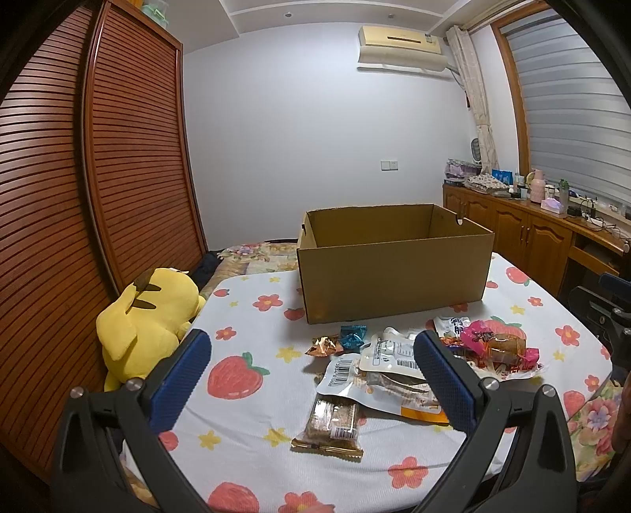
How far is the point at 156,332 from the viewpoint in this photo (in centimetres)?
51.8

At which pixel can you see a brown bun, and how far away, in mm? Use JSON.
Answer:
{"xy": [497, 343], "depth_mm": 212}

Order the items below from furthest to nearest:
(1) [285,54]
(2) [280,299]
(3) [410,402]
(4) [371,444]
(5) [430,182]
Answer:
(5) [430,182] > (1) [285,54] > (2) [280,299] > (3) [410,402] > (4) [371,444]

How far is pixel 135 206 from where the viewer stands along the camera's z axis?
2.267ft

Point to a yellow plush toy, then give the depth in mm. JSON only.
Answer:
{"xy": [146, 328], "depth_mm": 509}

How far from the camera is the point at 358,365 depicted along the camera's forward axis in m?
0.23

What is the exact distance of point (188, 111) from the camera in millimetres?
1742

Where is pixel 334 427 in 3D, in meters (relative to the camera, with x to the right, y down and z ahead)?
(0.018, 0.145, 0.177)

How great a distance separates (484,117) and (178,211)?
8.079 feet

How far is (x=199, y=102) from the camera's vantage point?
1721mm

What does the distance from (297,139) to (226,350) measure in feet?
6.62

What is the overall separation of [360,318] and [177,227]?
994 mm

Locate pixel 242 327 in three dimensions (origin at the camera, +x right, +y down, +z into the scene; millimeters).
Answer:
(-112, 104, 362)

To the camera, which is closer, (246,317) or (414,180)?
(246,317)

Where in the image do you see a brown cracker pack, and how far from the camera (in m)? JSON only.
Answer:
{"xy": [331, 426], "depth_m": 0.177}

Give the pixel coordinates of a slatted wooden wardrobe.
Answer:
[79,178]

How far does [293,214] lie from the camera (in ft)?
7.22

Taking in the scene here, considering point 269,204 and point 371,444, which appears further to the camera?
point 269,204

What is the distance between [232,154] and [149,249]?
1502 mm

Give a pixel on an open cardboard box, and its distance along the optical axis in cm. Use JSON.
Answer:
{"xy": [394, 276], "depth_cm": 32.0}

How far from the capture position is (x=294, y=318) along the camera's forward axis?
0.37 meters

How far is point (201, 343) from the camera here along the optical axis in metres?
0.10

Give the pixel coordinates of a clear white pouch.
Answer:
(379, 375)
